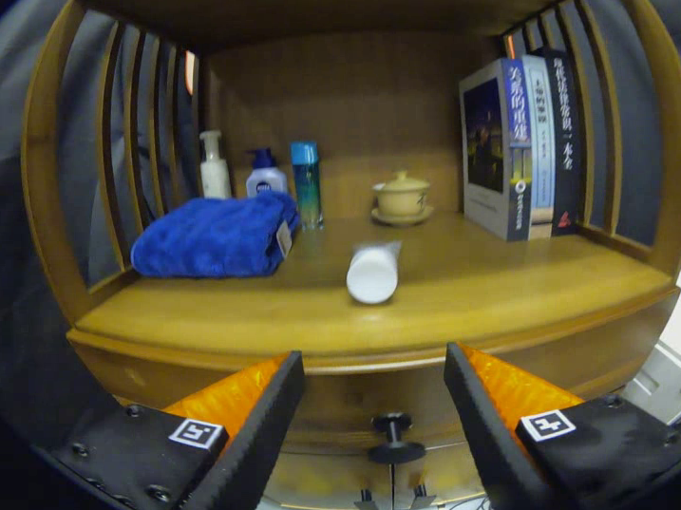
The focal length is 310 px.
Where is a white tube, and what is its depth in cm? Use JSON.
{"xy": [373, 273], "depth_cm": 24.6}
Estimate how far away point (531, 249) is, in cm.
33.6
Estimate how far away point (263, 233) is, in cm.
31.9
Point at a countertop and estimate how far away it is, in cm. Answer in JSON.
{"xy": [515, 294], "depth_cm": 24.4}
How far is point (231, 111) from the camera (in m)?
0.489
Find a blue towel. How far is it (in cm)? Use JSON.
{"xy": [216, 236], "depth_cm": 30.7}
